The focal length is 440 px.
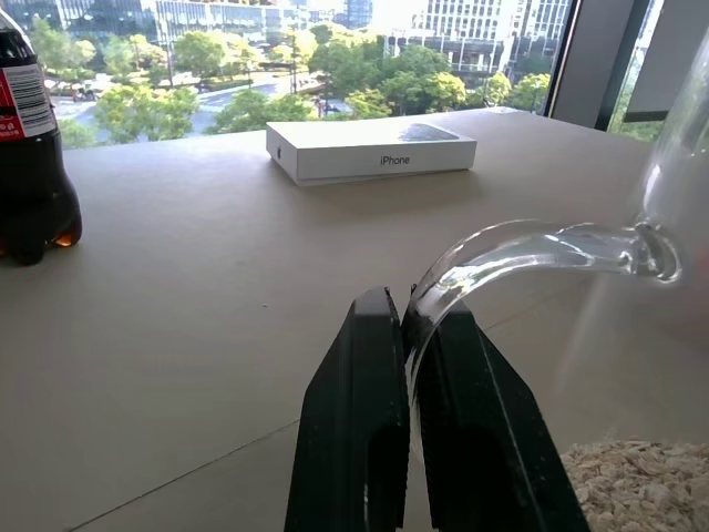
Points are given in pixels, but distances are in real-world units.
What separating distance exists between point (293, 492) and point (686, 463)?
0.120m

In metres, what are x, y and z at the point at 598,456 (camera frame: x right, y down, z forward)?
(0.067, 0.053, 0.123)

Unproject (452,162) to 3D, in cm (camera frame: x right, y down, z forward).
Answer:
(8.4, -9.6, 39.8)

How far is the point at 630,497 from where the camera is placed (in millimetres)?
111

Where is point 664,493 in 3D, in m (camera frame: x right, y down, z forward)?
(0.079, 0.059, 0.112)

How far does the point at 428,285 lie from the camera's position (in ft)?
0.291

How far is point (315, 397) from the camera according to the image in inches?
2.63

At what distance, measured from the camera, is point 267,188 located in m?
0.329

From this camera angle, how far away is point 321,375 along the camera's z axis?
0.070m

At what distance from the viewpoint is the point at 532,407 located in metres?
0.065

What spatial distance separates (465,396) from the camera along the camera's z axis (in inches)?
2.49

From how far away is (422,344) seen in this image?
2.95 inches

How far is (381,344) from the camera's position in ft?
0.230

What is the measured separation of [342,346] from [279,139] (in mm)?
332
